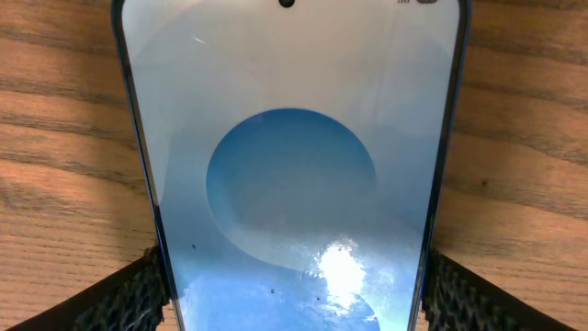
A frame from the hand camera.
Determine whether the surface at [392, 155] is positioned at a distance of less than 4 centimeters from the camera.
no
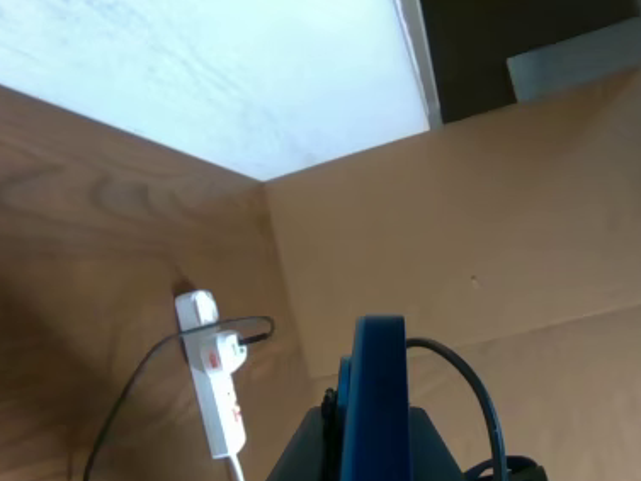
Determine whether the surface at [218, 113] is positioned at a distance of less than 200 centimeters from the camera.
yes
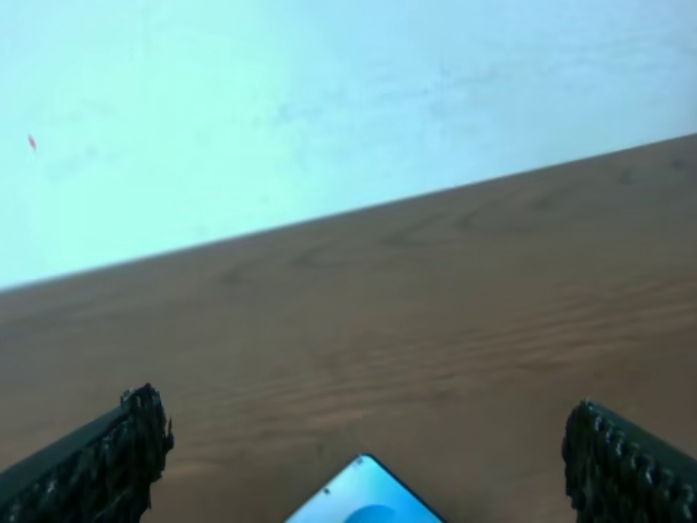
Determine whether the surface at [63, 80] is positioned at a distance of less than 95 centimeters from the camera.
yes
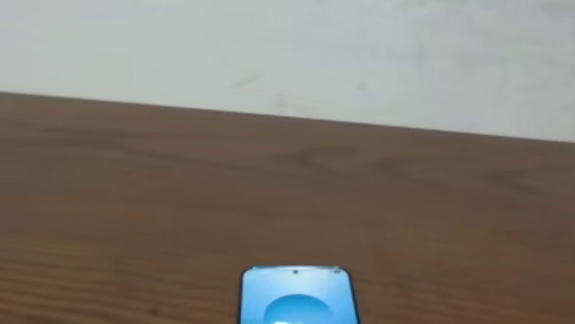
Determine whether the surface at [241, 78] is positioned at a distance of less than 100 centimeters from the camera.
yes
